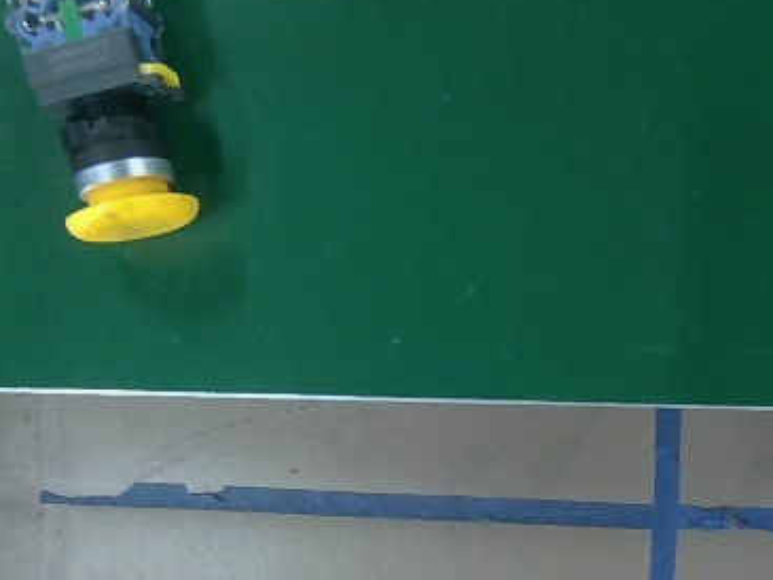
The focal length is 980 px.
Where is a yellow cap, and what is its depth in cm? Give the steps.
Location: (126, 210)
Endpoints: (65, 218), (195, 199)
Apparent span = √((195 − 65)² + (218 − 199)²) = 131 px
Real span ≈ 3.8 cm
Distance from the camera = focal length × real span ÷ apparent span = 980 × 3.8 ÷ 131 = 28.4 cm
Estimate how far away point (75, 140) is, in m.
0.285
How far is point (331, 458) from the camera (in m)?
0.386
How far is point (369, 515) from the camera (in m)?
0.388
